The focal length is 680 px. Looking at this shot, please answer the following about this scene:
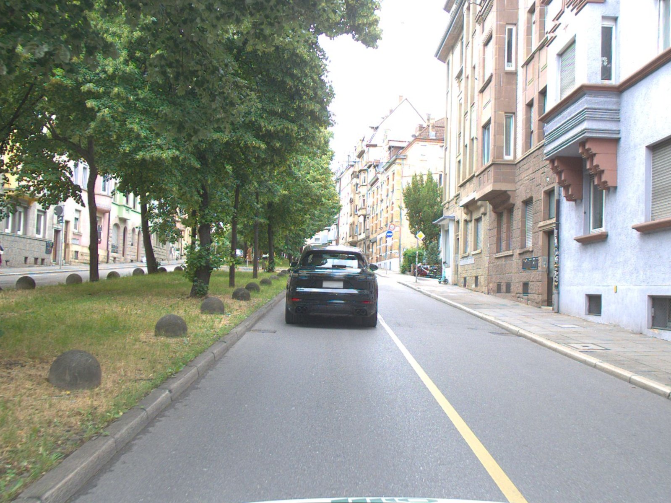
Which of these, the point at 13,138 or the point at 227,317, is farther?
the point at 13,138

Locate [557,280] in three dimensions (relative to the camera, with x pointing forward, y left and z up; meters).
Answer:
(19.71, -6.50, -0.81)

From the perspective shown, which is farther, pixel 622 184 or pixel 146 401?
pixel 622 184

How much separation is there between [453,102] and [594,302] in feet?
78.9

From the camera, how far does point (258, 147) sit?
54.0 feet

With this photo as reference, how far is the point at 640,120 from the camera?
48.9ft

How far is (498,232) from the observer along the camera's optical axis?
27689mm

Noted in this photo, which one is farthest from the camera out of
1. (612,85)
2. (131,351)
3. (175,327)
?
(612,85)

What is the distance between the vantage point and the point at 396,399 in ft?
23.9

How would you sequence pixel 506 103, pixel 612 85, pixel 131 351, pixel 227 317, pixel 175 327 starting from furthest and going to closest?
1. pixel 506 103
2. pixel 612 85
3. pixel 227 317
4. pixel 175 327
5. pixel 131 351

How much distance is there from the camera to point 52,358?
8012 mm

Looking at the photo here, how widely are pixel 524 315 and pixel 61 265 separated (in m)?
36.2

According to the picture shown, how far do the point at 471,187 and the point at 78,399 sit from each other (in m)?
26.6

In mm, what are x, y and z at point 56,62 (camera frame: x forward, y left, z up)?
(6483, 2652, 1711)

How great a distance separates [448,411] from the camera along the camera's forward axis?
6.75 metres

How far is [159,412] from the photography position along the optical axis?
20.5ft

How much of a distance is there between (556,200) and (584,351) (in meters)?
9.67

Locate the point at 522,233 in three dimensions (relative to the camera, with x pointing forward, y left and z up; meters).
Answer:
(24.02, -6.68, 0.61)

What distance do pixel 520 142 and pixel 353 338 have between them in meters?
14.8

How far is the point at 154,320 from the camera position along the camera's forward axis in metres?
12.1

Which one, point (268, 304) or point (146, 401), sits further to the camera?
point (268, 304)

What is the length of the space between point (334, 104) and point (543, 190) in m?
7.76

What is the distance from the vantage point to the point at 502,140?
2502 cm
